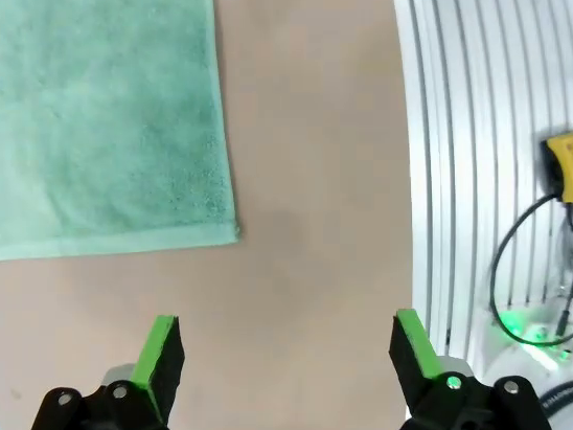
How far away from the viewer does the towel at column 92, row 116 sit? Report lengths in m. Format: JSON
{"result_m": 0.308}
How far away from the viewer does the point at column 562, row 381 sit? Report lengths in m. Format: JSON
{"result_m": 0.335}
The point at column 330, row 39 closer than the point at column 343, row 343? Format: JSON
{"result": true}
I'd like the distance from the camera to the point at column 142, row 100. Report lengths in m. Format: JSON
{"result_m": 0.301}
